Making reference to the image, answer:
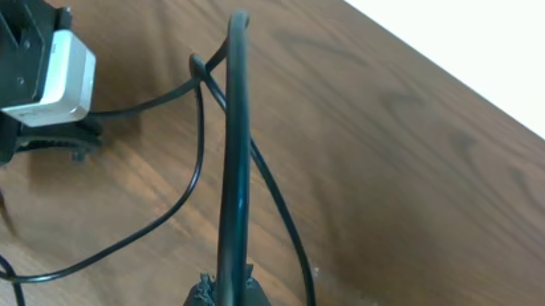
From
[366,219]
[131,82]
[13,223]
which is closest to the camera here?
[13,223]

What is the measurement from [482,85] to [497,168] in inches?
3.99

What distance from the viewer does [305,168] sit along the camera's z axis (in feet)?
1.414

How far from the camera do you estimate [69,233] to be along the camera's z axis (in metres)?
0.332

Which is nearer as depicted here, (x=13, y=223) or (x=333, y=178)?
(x=13, y=223)

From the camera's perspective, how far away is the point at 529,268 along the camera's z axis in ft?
1.555

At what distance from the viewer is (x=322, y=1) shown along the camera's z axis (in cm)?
53.0

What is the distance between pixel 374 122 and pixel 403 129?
0.116ft

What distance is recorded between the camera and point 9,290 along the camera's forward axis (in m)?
0.301

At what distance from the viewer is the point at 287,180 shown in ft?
1.374

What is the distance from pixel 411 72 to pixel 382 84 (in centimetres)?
4.7

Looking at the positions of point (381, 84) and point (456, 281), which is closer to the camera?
point (456, 281)

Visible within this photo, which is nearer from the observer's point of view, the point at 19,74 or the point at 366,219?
the point at 19,74

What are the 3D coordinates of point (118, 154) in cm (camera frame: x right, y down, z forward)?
(-13.8, 0.1, 37.2)

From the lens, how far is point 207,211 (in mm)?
380

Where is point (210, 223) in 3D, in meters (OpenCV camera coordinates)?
(-0.056, 0.062, 0.377)

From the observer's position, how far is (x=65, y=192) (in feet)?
1.126

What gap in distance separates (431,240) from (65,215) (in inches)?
13.66

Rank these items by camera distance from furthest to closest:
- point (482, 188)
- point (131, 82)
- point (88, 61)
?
point (482, 188) → point (131, 82) → point (88, 61)

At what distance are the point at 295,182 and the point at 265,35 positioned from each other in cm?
17.2

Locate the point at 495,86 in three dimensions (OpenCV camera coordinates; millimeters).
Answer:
(254, -76, 536)

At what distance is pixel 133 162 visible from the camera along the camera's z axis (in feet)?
1.226

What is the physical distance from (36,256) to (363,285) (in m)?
0.285
